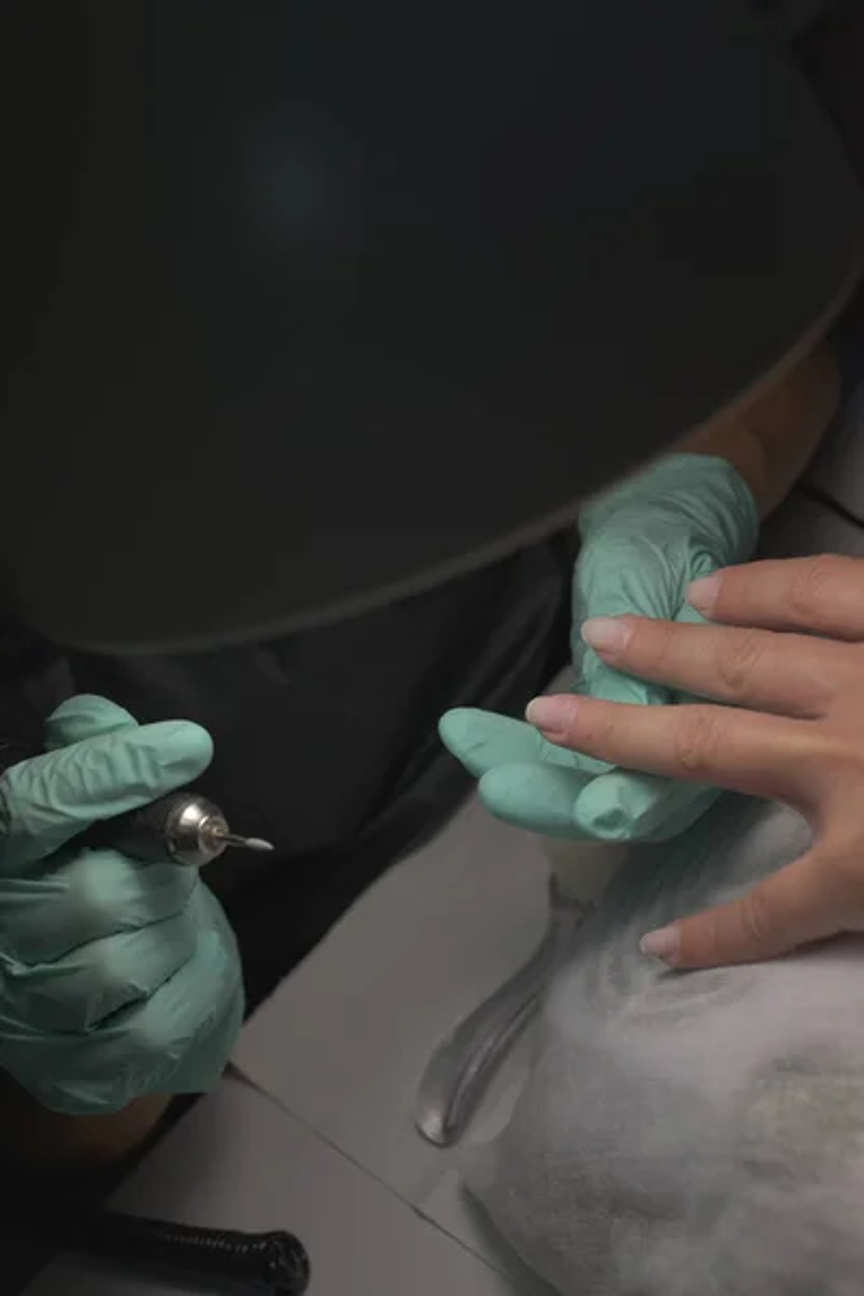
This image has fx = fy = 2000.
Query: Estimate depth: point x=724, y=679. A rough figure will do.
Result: About 582 mm.
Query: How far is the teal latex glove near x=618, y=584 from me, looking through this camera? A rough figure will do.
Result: About 642 mm.
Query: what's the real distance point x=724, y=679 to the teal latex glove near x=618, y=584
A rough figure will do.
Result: About 71 mm.
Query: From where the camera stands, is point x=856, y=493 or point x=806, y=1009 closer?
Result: Point x=806, y=1009.
